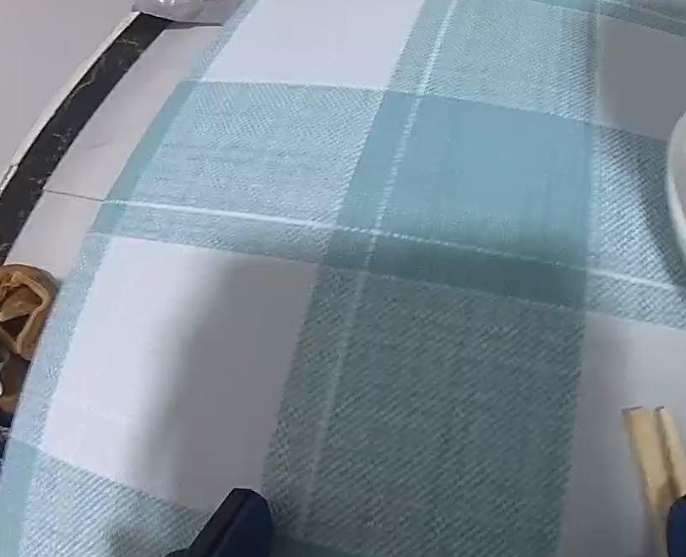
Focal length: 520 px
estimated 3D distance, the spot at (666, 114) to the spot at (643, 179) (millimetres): 36
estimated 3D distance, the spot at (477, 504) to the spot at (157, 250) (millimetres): 119
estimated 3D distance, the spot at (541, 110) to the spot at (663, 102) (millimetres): 49
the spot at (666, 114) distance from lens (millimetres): 153
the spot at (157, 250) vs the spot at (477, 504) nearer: spot at (477, 504)
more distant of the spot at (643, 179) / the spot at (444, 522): spot at (643, 179)
